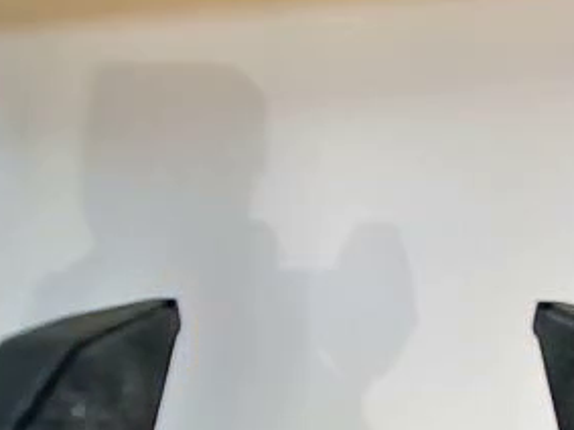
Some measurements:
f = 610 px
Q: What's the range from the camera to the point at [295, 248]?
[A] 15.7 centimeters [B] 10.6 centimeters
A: A
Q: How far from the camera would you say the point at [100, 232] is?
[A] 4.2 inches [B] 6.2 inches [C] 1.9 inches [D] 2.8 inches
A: B
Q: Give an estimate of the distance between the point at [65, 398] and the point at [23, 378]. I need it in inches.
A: 0.2 inches
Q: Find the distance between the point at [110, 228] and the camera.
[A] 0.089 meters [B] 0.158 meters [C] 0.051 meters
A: B
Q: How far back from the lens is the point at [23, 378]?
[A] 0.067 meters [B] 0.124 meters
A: A
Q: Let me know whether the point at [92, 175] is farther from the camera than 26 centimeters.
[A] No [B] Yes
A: A
